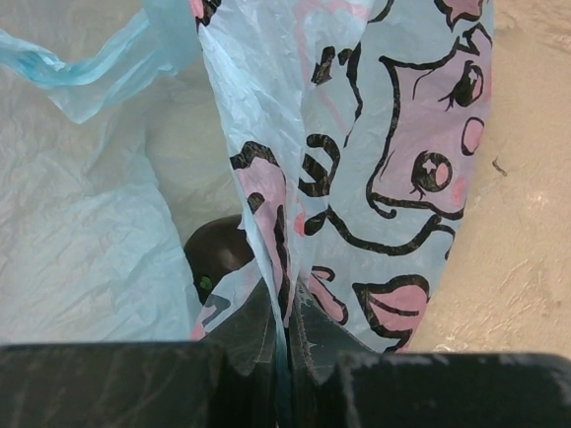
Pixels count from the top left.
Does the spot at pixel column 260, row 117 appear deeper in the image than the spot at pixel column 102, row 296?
No
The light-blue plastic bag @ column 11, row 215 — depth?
Looks like 290 mm.
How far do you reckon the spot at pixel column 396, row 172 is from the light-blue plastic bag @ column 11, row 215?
About 258 mm apart.
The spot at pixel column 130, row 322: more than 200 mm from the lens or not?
Yes
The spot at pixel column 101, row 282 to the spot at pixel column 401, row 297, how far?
The distance is about 192 mm.
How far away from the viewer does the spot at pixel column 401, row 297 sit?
Roughly 261 mm.
